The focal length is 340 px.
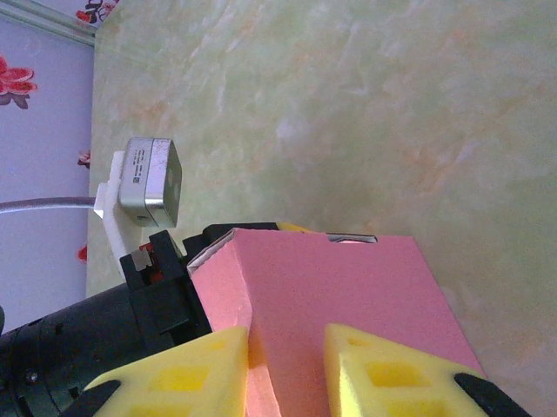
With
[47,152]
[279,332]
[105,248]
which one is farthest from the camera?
[47,152]

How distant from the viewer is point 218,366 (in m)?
0.069

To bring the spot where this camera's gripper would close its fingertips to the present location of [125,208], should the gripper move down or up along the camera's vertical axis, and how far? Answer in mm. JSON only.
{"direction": "up", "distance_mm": 37}

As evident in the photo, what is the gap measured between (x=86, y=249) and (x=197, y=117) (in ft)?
1.343

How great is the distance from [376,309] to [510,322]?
0.265ft

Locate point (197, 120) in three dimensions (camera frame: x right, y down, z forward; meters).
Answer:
(-0.088, -0.094, 0.357)

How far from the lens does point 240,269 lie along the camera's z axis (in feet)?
0.328

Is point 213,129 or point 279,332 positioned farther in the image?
point 213,129

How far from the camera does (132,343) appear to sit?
145mm

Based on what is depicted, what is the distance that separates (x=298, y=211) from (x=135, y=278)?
0.446 ft

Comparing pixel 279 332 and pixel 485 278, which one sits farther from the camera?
pixel 485 278

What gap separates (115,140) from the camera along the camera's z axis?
0.520 meters

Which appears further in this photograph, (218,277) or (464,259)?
(464,259)

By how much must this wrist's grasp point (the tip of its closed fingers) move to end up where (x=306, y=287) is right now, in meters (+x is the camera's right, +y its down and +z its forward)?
(0.007, -0.011, 0.017)

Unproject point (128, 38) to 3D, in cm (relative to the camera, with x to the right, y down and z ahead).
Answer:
(-23.0, -25.8, 50.6)

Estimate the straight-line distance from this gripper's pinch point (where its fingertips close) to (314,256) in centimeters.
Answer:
3.7

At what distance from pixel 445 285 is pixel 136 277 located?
0.152 metres

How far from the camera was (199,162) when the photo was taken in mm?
350

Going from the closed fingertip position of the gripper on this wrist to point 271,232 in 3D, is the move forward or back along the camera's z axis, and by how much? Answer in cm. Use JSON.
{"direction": "forward", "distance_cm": 2.5}

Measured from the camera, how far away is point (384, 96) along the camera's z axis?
0.208 meters

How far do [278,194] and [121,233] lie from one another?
130mm

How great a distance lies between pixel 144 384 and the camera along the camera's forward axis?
0.207 feet

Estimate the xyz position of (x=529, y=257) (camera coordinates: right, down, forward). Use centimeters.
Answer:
(11.3, 2.2, 15.3)

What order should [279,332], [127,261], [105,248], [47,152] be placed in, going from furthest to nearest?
[47,152] > [105,248] > [127,261] > [279,332]

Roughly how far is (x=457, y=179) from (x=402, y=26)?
100mm

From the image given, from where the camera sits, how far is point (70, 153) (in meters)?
0.608

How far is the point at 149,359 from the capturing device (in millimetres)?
72
